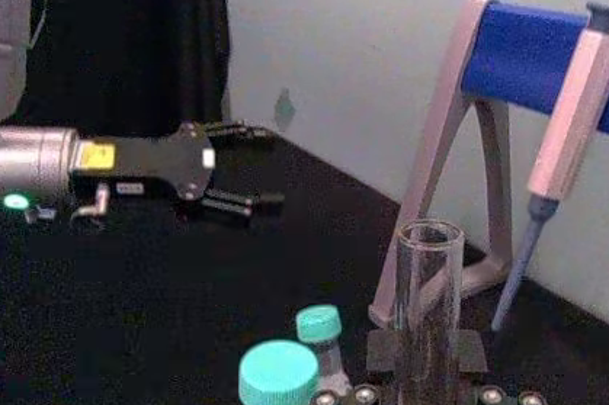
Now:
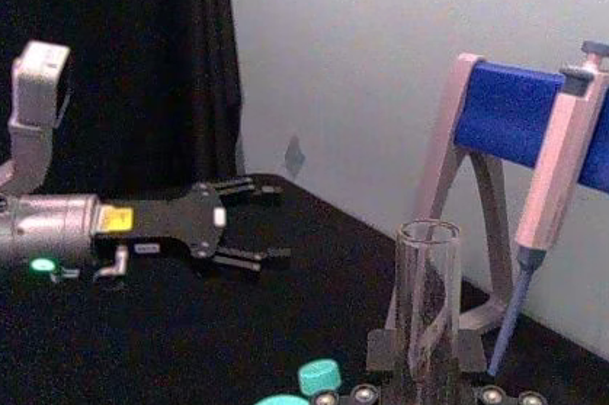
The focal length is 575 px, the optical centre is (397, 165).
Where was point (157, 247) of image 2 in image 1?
[141, 187]
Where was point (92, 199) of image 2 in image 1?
[70, 133]
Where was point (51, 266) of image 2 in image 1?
[25, 203]
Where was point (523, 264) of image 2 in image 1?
[535, 215]
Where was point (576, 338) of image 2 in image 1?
[575, 298]
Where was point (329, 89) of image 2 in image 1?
[324, 37]
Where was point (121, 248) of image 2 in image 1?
[101, 187]
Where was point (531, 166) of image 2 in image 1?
[547, 110]
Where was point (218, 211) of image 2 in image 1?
[207, 152]
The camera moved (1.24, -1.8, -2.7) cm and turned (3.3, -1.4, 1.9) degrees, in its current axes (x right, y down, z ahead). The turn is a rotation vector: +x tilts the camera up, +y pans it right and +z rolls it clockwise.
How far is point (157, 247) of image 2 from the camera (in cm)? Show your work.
Same point in image 1: (141, 187)
Lens distortion: small
Corrected for the turn = (141, 187) rotated by (-3.3, 1.4, -1.9) degrees = (158, 228)
Parallax in y = 228 − 247 = -19 px
Pixels from centre = 228 − 165 = 63 px
Depth = (focal length × move down − pixels from centre × move ahead) ÷ parallax = (575 × (-1.8) − 63 × (-2.7)) ÷ (-19) = (-1035 − (-170.1)) ÷ (-19) = -864.9 ÷ (-19) = 45.5 cm
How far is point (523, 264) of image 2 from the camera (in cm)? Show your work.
Same point in image 1: (535, 215)
Lens distortion: small
Corrected for the turn = (535, 215) rotated by (-3.3, 1.4, -1.9) degrees = (553, 244)
Parallax in x = 553 − 523 = 30 px
Pixels from centre = 553 − 397 = 156 px
Depth = (focal length × move right − pixels from centre × move ahead) ÷ parallax = (575 × 1.24 − 156 × (-2.7)) ÷ 30 = (713 − (-421.2)) ÷ 30 = 1134.2 ÷ 30 = 37.8 cm
